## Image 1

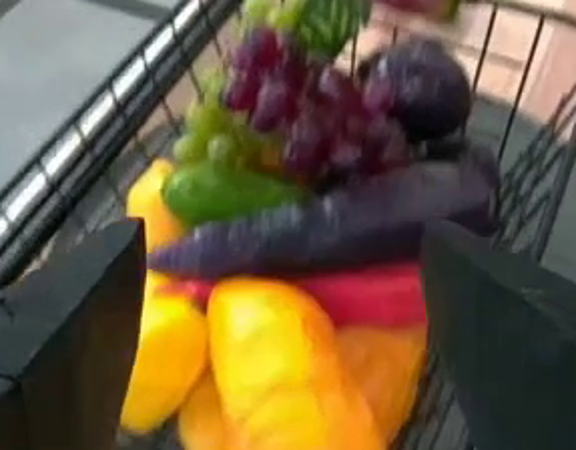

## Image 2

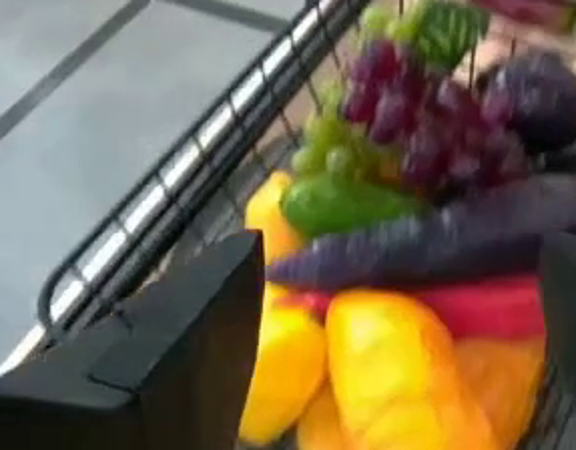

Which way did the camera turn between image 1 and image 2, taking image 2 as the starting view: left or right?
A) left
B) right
B) right
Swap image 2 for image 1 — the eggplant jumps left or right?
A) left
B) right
A) left
